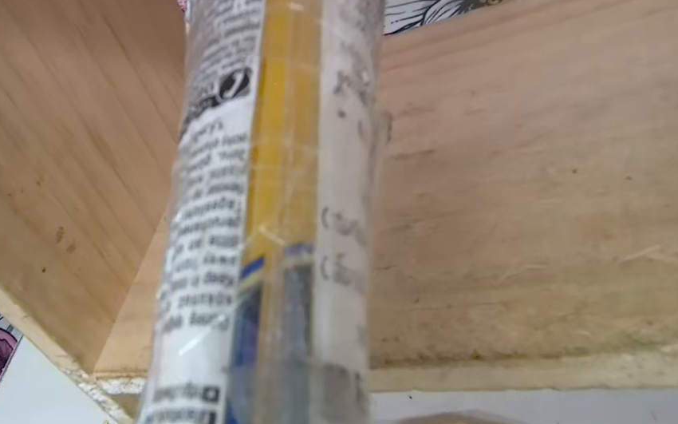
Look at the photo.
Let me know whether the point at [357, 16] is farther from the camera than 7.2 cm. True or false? true
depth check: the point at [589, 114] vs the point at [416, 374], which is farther The point at [589, 114] is further away.
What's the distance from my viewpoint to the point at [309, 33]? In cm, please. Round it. Roughly 10 cm from the viewpoint.
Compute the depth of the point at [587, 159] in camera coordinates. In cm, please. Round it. Approximately 20 cm.
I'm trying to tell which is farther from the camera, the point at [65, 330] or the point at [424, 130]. The point at [424, 130] is further away.
